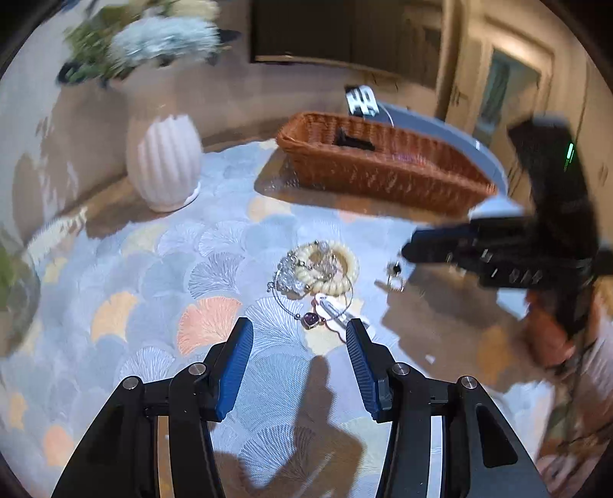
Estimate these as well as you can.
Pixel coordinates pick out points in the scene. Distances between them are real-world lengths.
range the spot at pixel (x=286, y=108) to the spot at pixel (x=364, y=410): 531mm
pixel of the wicker basket: (x=387, y=180)
white ribbed vase (x, y): (x=165, y=161)
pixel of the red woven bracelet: no red woven bracelet in view
